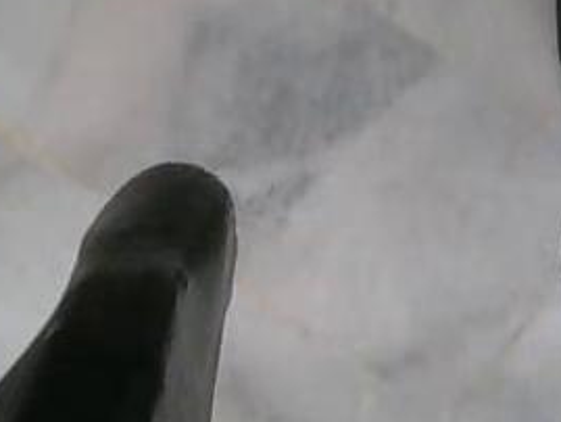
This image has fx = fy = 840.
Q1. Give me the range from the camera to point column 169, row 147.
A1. 62.8 cm

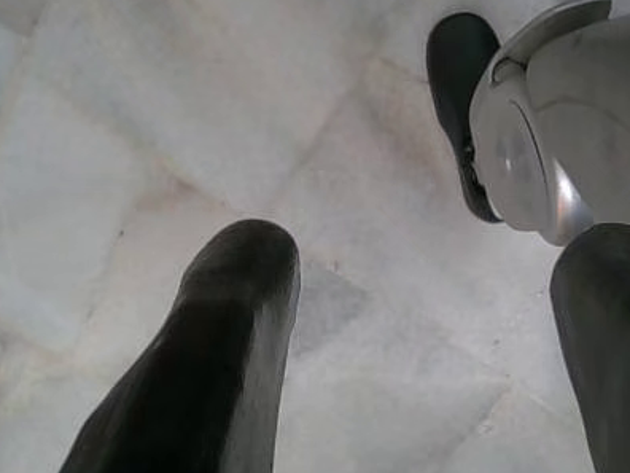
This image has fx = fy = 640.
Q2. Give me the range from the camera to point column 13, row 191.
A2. 65.1 cm

